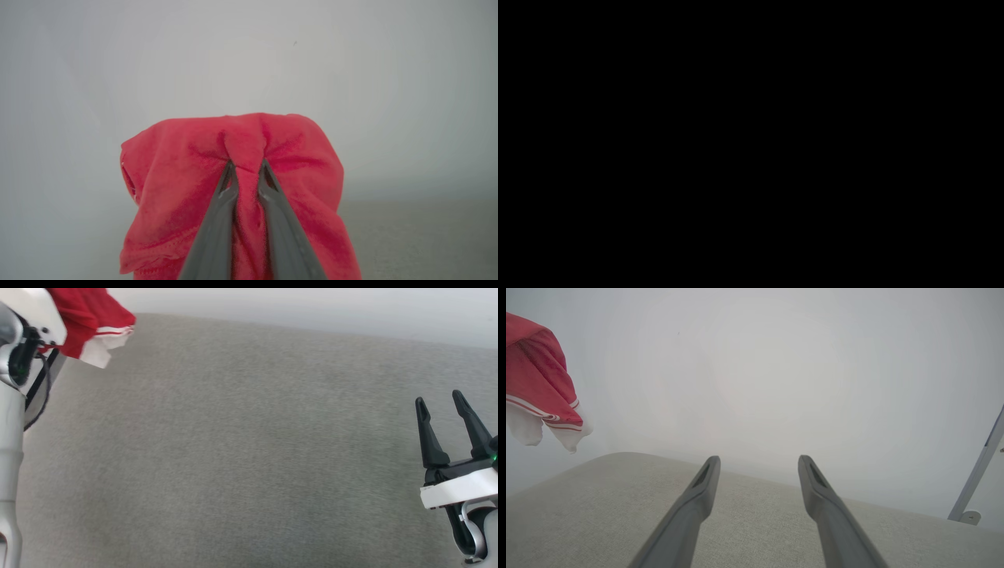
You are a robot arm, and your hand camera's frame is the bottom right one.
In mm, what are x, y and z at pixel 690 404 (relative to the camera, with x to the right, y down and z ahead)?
(-206, -73, 627)

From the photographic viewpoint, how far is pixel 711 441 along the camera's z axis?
63.9cm

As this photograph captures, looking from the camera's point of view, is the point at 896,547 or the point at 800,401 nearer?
the point at 896,547

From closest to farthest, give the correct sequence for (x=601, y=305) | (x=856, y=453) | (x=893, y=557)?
(x=893, y=557) < (x=856, y=453) < (x=601, y=305)

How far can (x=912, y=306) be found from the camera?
369 mm

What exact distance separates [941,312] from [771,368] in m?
0.354

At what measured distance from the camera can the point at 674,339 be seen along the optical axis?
1.889 ft

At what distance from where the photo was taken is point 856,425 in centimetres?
47.0

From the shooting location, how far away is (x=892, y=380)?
418 millimetres

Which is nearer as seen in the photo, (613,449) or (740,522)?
(740,522)

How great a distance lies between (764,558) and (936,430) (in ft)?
1.474

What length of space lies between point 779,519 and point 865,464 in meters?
0.297

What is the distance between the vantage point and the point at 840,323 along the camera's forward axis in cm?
42.1

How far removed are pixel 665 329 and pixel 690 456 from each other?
0.419 m

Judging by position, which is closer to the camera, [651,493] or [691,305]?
[651,493]

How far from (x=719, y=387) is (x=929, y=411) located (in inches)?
20.17

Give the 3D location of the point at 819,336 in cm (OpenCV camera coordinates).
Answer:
(14.8, -20.8, 44.2)

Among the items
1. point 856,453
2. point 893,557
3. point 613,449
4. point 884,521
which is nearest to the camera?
point 893,557

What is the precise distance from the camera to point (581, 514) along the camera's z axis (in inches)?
13.31

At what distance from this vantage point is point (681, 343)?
0.572 metres

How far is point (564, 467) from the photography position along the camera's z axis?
825 millimetres

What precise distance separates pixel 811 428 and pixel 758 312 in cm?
32.0

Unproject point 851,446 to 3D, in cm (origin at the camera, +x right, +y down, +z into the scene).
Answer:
(24.4, 4.9, 48.8)
